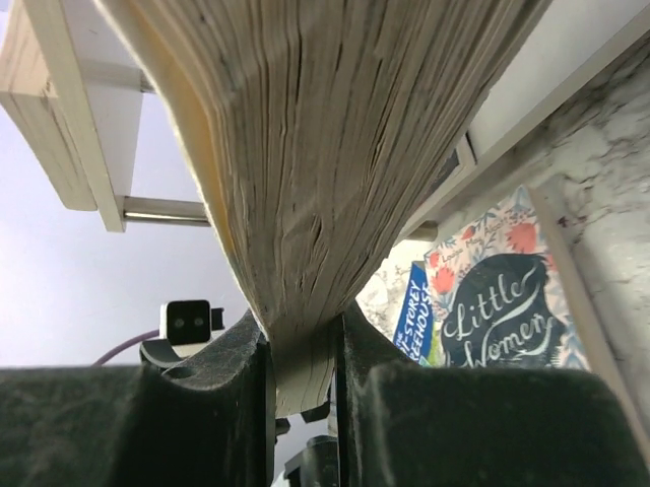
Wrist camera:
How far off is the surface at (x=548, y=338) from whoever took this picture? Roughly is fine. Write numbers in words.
eleven inches
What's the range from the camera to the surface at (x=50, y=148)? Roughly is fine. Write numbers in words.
ten inches
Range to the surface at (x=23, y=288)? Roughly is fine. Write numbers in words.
twenty-six inches
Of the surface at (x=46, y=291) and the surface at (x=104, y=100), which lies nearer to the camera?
the surface at (x=104, y=100)
